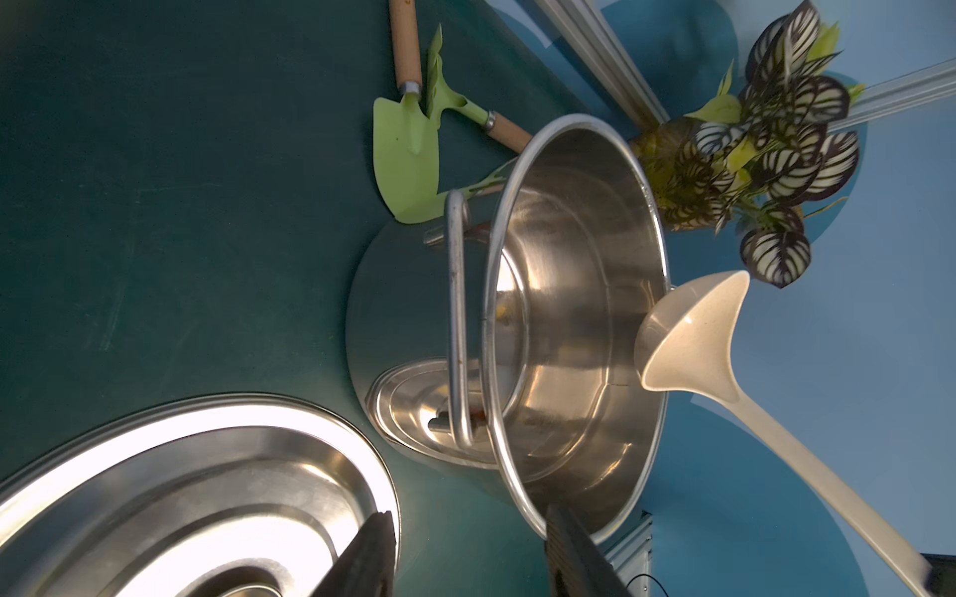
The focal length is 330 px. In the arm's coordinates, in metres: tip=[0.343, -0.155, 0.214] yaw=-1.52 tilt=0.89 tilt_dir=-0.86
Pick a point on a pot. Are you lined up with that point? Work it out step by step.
Pot: pixel (529, 284)
Spot straight below the gripper: (277, 392)
Offset right in the image ≈ 0.236 m
Offset up in the image ≈ 0.084 m
Image right, in the arm's axes = (cos(yaw), sin(yaw)) = (cos(-1.52), sin(-1.52)) = (0.051, -0.999)
Image up, in the arm's axes = (-sin(yaw), cos(yaw)) = (0.999, 0.051)
Move = offset right × image right + offset up × image up = 0.236 × (0.051, -0.999) + 0.084 × (0.999, 0.051) = (0.096, -0.231) m
New position = tip + move = (0.343, -0.155) + (0.096, -0.231) = (0.439, -0.386) m
Distance to move = √(0.096² + (-0.231)²) = 0.250 m
Lined up (within 0.02 m)? 0.250 ≥ 0.02, so no
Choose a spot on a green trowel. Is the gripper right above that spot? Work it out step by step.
Green trowel: pixel (406, 133)
Spot straight below the gripper: (277, 392)
Offset right in the image ≈ 0.097 m
Offset up in the image ≈ 0.205 m
Image right, in the arm's axes = (cos(yaw), sin(yaw)) = (cos(-1.52), sin(-1.52)) = (0.051, -0.999)
Image up, in the arm's axes = (-sin(yaw), cos(yaw)) = (0.999, 0.051)
Move = offset right × image right + offset up × image up = 0.097 × (0.051, -0.999) + 0.205 × (0.999, 0.051) = (0.210, -0.086) m
New position = tip + move = (0.343, -0.155) + (0.210, -0.086) = (0.553, -0.241) m
Distance to move = √(0.210² + (-0.086)²) = 0.227 m
Lined up (within 0.02 m)? 0.227 ≥ 0.02, so no
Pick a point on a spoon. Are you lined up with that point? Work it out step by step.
Spoon: pixel (682, 347)
Spot straight below the gripper: (277, 392)
Offset right in the image ≈ 0.193 m
Offset up in the image ≈ 0.030 m
Image right, in the arm's axes = (cos(yaw), sin(yaw)) = (cos(-1.52), sin(-1.52)) = (0.051, -0.999)
Image up, in the arm's axes = (-sin(yaw), cos(yaw)) = (0.999, 0.051)
Move = offset right × image right + offset up × image up = 0.193 × (0.051, -0.999) + 0.030 × (0.999, 0.051) = (0.040, -0.191) m
New position = tip + move = (0.343, -0.155) + (0.040, -0.191) = (0.383, -0.346) m
Distance to move = √(0.040² + (-0.191)²) = 0.195 m
Lined up (within 0.02 m)? 0.195 ≥ 0.02, so no
